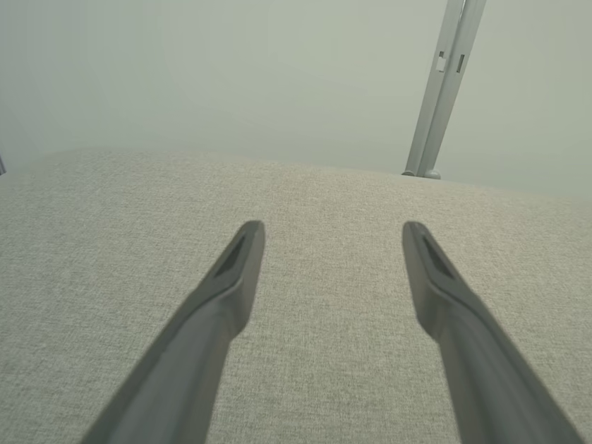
Looking at this photo, what's the depth of the point at (334, 58)? A rough figure will do. Write numbers in words.
Answer: sixty-four centimetres
Of the two, the point at (200, 226) and the point at (342, 6), which one is farther back?
Answer: the point at (342, 6)
Tell me the distance between the camera and the point at (334, 435). A rough figure will do. Write numbers in words.
Answer: eighteen centimetres
How far is it from the point at (334, 58) over to the point at (452, 148)? A rough figure will do. Write numbers in words.
Answer: thirty-one centimetres
Tell me if the point at (452, 148) is nearer to the camera than 90 centimetres. Reply YES or NO.
Answer: YES
Depth of the point at (8, 234) from the viewer? A rough figure will do. Write numbers in words.
Answer: twenty-nine centimetres
Distance of the point at (22, 67) from the lens? A rough figure will do. Write numbers in words.
Answer: sixty-six centimetres
